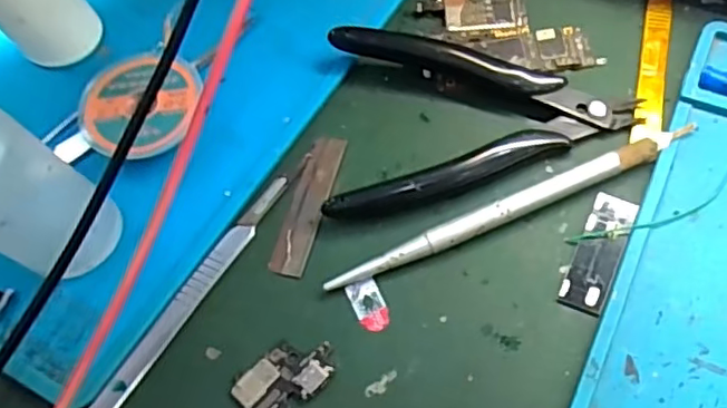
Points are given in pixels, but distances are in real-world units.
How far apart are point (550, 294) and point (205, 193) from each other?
5.15 inches

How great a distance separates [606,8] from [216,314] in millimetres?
194

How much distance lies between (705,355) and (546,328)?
53mm

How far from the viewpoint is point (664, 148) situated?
23.5 centimetres

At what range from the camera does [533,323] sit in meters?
0.222

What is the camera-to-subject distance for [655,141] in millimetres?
234

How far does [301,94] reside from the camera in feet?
0.925

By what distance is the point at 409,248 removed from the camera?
23.6cm

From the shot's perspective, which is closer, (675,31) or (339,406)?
(339,406)

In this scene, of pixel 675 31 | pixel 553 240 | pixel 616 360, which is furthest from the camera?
pixel 675 31

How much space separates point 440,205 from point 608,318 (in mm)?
74

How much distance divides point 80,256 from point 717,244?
0.220 m

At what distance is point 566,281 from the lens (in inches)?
8.82

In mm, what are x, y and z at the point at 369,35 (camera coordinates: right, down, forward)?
(4, -64, 269)

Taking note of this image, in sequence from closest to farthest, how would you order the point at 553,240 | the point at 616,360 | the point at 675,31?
the point at 616,360 → the point at 553,240 → the point at 675,31

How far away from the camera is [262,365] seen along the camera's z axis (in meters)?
0.235

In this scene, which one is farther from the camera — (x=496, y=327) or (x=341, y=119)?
(x=341, y=119)

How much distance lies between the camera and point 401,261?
23.7 centimetres

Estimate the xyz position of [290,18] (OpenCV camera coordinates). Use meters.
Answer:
(-0.027, -0.076, 0.299)

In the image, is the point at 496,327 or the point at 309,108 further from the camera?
the point at 309,108

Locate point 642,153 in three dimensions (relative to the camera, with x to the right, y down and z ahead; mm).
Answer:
(102, -19, 233)

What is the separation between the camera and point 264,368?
0.235m

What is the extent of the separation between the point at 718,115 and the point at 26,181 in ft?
0.762
